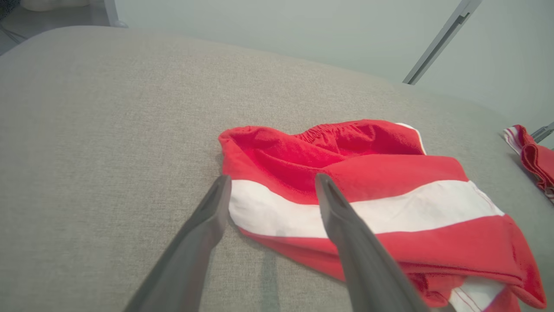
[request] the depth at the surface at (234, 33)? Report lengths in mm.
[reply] The camera is 633 mm from the surface at (234, 33).
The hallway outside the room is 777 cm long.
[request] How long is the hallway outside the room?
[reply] 777 cm
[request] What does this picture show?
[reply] A gripper's two dark fingers reach over a grey-beige surface where a crumpled red and white piece of fabric lies.
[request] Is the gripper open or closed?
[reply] It is open.
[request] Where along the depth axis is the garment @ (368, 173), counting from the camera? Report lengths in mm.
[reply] Depth: 179 mm.
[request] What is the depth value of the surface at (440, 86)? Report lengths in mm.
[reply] Somewhere near 821 mm.
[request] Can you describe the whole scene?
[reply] A red cloth with a broad white band lies bunched up on a plain grey-beige surface, with two dark gripper fingers in front of it. Another piece of red fabric is partly visible at the right edge. Behind the surface is a pale, plain background.
